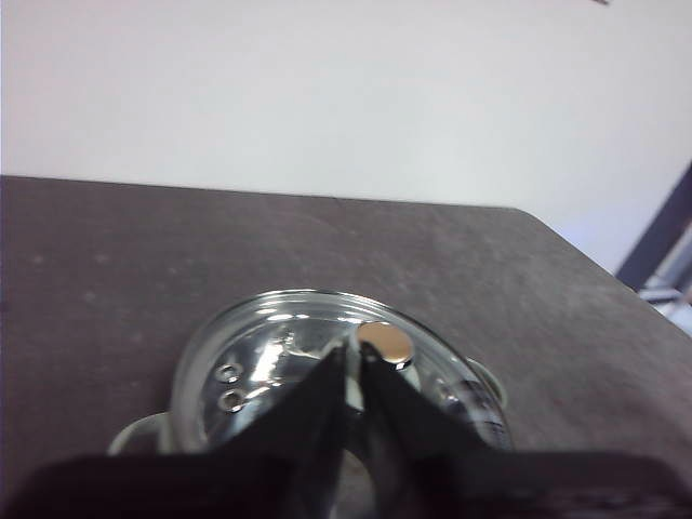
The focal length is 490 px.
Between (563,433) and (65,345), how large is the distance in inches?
21.57

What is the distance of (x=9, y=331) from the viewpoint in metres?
0.464

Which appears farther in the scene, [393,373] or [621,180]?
[621,180]

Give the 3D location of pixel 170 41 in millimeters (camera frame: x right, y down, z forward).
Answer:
(-246, -293, 660)

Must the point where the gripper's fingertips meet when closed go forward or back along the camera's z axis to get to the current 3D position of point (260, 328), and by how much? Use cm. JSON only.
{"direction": "forward", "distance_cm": 26.2}

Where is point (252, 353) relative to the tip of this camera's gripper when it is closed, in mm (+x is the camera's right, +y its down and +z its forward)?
(-80, 46, 253)

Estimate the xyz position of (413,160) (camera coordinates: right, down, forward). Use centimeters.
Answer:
(11.5, -19.3, 95.1)

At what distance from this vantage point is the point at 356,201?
91.9cm

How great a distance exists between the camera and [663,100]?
113.4 centimetres

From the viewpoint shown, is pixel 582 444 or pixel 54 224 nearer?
pixel 582 444

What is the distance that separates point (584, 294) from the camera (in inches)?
35.11

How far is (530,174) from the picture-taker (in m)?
1.111

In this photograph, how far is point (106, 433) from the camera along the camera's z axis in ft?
1.345

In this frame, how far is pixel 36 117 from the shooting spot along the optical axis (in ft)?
2.129

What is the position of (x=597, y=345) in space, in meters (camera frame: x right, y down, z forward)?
(0.377, 0.132, 0.765)

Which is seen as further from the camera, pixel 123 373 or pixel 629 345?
pixel 629 345

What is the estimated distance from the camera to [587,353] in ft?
2.424

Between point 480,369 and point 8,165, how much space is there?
2.190ft

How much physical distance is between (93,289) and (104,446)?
0.203 meters

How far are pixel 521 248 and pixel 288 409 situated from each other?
3.113 feet

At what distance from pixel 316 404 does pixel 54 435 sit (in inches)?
15.57

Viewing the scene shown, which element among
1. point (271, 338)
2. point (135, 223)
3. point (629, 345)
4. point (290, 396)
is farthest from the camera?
point (629, 345)

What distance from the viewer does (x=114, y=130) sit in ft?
2.293

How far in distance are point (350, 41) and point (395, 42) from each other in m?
0.078

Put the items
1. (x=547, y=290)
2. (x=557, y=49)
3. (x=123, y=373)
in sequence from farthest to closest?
(x=557, y=49) > (x=547, y=290) > (x=123, y=373)

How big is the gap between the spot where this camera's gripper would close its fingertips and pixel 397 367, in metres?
0.179

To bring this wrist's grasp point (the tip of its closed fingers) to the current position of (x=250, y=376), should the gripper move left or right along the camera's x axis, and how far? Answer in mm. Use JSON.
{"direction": "left", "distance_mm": 80}
